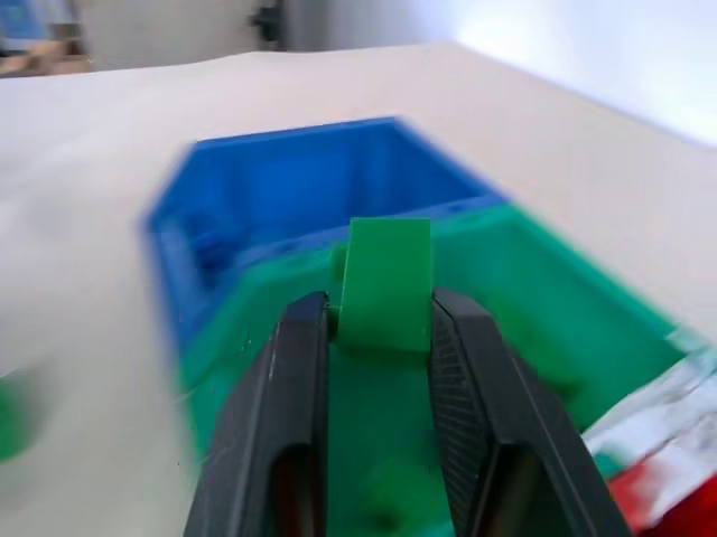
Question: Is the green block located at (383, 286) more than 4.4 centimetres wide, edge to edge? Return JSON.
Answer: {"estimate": false}

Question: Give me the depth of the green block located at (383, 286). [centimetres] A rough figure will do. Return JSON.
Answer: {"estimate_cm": 9}

